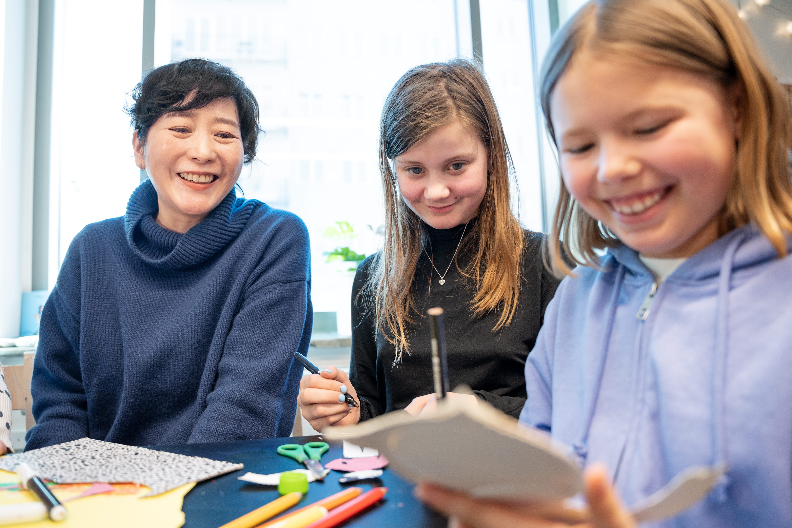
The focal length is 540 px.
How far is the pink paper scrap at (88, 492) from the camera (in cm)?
61.7
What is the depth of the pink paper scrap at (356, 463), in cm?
67.8
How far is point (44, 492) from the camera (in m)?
0.588
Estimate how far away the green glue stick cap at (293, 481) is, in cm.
59.7
